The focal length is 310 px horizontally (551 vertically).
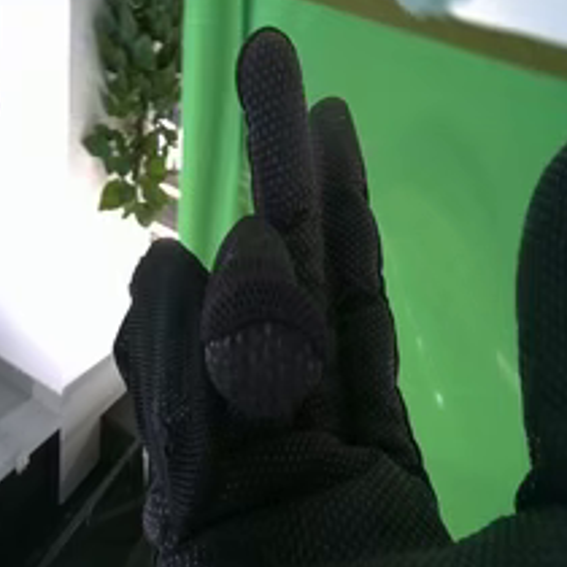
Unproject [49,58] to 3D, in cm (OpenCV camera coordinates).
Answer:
(-181.5, -98.6, 234.9)

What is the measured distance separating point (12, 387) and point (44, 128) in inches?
59.13

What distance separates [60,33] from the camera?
2.317 m

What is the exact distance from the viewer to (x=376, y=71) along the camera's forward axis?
1.048 meters

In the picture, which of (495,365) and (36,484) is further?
(36,484)

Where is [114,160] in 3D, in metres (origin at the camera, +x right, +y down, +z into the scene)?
(-1.486, -0.608, 2.670)

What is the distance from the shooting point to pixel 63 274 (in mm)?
2663

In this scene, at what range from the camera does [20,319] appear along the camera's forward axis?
2.689 m

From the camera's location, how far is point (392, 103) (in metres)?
1.041

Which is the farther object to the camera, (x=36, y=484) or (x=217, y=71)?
(x=36, y=484)

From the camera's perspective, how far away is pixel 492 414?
1.084 m

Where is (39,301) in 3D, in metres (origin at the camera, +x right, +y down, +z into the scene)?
(-2.141, 0.087, 2.648)

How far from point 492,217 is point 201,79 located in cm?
108.5

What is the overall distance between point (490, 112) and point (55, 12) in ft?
9.404

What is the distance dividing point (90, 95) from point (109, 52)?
0.261 metres

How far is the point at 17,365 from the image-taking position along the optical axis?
9.027ft

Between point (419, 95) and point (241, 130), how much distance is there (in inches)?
26.00

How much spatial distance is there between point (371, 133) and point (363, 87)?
95 millimetres

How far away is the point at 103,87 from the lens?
258.0cm

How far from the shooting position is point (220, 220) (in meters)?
1.302

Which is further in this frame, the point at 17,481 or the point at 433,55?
the point at 17,481
